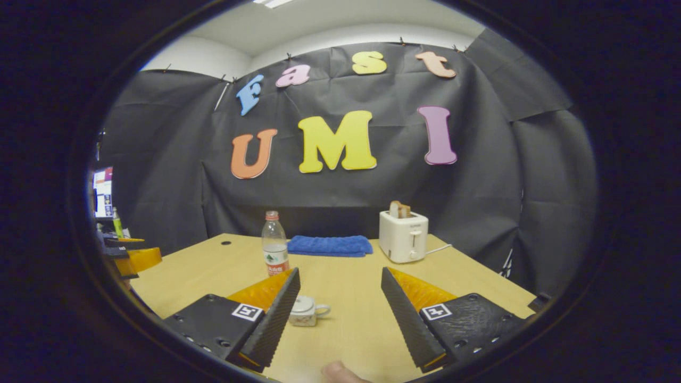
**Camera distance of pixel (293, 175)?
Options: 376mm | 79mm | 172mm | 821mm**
821mm

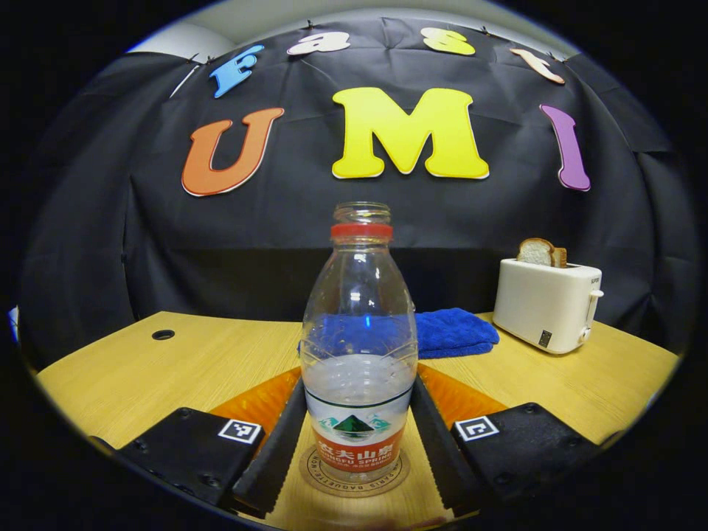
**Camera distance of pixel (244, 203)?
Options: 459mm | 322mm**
459mm

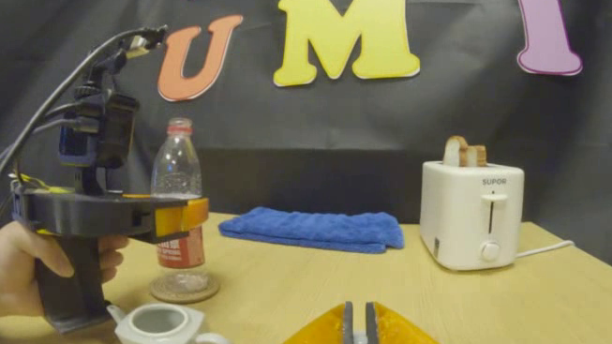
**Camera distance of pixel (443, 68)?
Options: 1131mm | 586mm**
586mm

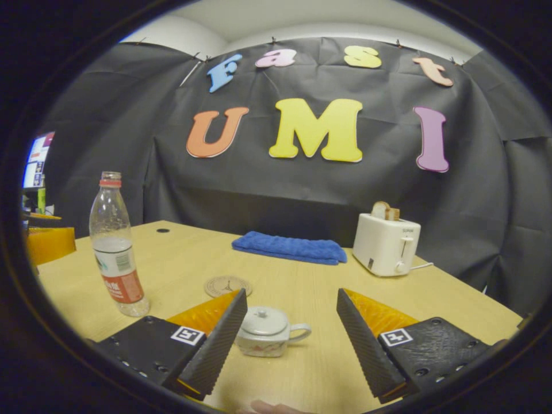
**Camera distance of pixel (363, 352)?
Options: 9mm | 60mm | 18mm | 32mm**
60mm

